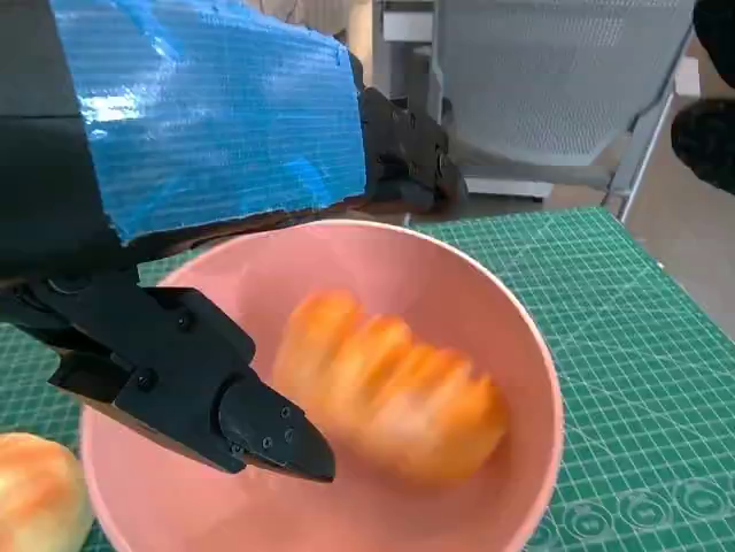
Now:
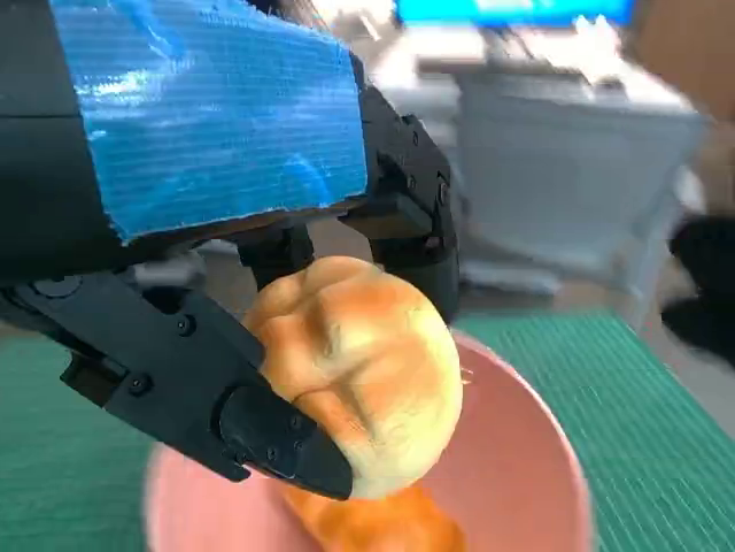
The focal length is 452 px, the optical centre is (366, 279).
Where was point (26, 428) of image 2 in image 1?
out of view
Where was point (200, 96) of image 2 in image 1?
on the gripper
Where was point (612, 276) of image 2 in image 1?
[604, 180]
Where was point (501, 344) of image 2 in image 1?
[482, 242]
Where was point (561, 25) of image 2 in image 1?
out of view
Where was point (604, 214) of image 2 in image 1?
[597, 111]
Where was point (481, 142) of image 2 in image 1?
[466, 35]
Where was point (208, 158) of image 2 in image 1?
on the gripper
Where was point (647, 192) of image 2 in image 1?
[643, 84]
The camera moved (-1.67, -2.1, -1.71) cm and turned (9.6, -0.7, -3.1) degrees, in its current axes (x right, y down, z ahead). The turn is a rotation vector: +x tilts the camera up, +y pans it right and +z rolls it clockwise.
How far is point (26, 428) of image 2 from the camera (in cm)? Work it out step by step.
In image 1: out of view, so can't triangulate
Depth ≈ 33.4 cm
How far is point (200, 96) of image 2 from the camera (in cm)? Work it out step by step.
In image 1: it moves with the camera, so can't triangulate
Depth ≈ 6.1 cm
